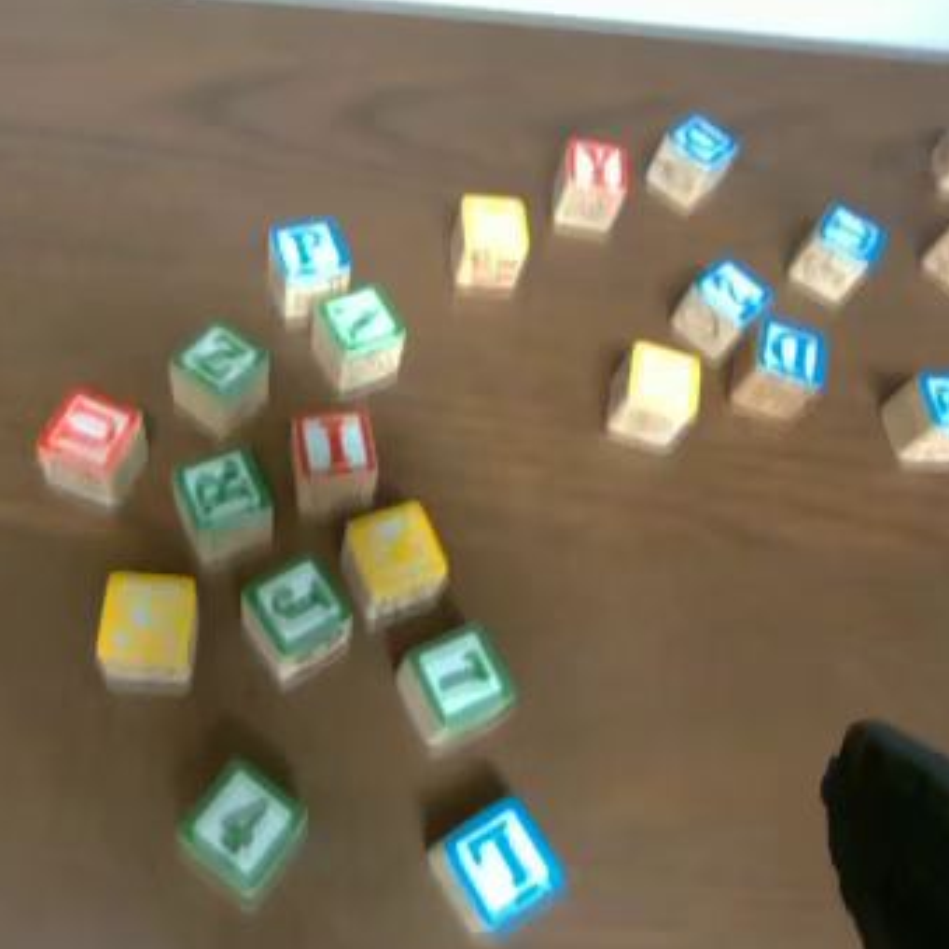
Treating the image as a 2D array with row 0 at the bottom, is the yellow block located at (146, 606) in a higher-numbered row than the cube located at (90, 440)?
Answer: no
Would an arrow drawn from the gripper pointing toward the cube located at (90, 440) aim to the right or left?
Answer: left
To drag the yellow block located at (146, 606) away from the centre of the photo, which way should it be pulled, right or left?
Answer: left
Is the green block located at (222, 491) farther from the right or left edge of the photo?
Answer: right
